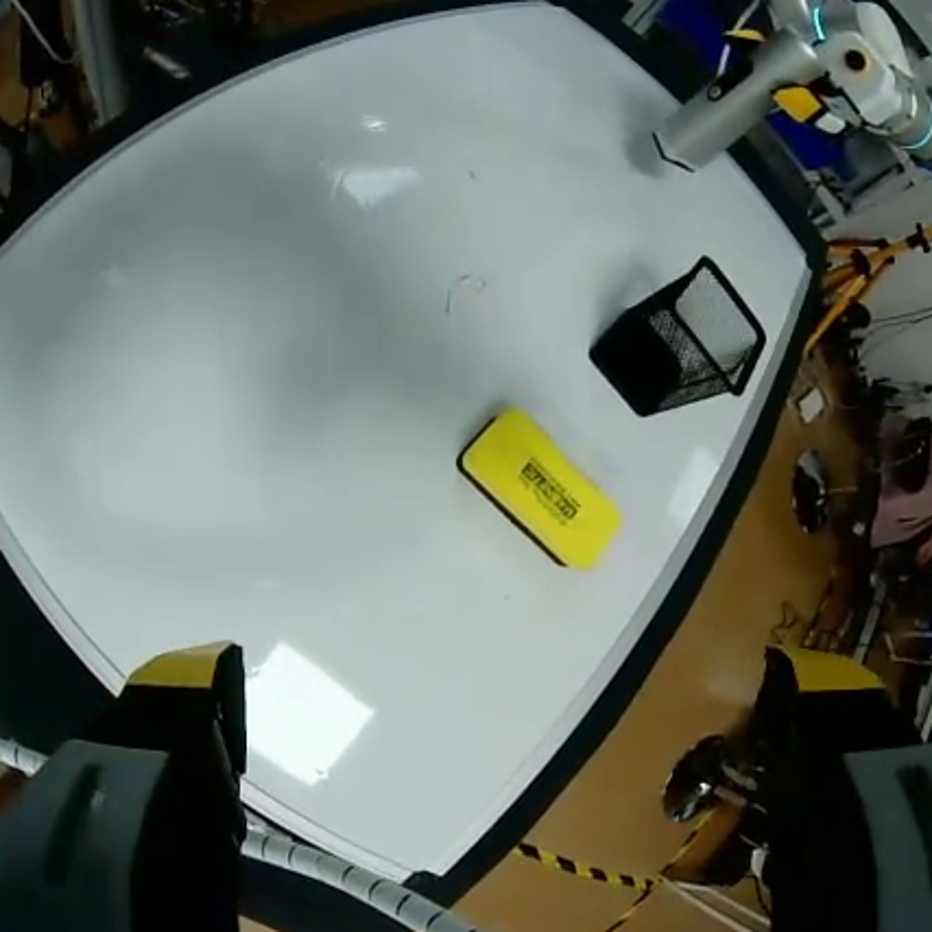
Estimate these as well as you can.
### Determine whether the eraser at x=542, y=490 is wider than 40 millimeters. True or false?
true

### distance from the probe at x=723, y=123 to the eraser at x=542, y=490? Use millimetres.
344 millimeters

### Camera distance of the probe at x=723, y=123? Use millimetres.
282 millimeters

